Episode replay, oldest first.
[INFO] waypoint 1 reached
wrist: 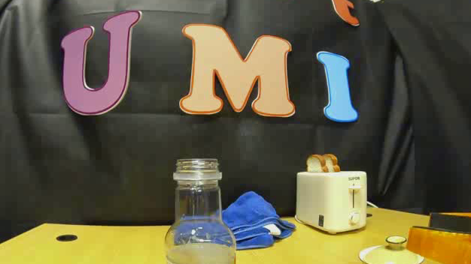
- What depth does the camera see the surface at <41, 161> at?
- 52.0 cm.
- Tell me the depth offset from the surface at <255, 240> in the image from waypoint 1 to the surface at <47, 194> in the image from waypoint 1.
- 7.9 cm.
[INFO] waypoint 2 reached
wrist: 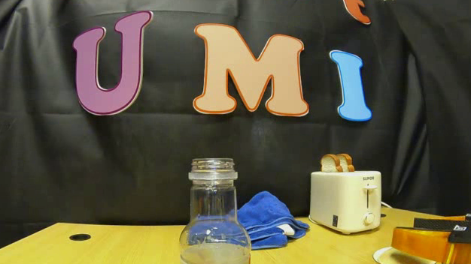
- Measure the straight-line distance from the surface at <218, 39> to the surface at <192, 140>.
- 34.8 cm.
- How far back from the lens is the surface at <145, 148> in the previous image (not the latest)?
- 58.9 cm.
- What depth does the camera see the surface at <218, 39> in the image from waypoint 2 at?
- 66.5 cm.
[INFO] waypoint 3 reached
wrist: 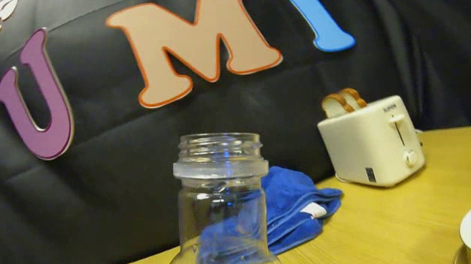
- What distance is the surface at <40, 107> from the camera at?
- 44.1 cm.
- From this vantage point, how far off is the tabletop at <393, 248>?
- 19.9 cm.
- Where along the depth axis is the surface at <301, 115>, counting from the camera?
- 55.1 cm.
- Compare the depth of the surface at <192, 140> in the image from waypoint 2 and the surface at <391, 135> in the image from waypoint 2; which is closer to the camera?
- The surface at <192, 140> in the image from waypoint 2.
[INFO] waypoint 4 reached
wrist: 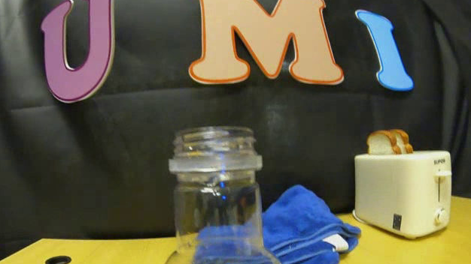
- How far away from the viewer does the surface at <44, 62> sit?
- 41.9 cm.
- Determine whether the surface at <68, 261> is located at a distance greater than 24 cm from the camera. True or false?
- True.
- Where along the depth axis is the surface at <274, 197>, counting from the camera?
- 46.8 cm.
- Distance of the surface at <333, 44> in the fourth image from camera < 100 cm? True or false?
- True.
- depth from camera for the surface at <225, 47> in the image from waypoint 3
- 52.1 cm.
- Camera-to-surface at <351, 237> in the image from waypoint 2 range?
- 44.7 cm.
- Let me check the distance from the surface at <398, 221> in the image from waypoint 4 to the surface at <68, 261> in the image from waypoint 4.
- 60.9 cm.
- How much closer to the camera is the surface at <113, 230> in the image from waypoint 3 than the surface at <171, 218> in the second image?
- 12.5 cm.
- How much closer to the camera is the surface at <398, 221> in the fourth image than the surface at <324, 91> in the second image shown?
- 40.6 cm.
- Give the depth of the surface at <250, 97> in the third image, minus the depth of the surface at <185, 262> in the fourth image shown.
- 44.3 cm.
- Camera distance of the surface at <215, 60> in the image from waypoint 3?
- 51.3 cm.
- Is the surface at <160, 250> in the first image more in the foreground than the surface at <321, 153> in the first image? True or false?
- True.
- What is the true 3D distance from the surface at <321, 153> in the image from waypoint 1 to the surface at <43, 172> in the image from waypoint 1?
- 83.8 cm.
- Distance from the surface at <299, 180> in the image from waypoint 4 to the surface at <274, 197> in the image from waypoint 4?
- 6.5 cm.
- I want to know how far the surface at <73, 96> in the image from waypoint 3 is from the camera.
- 46.2 cm.
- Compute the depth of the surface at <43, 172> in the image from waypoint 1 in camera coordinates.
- 51.8 cm.
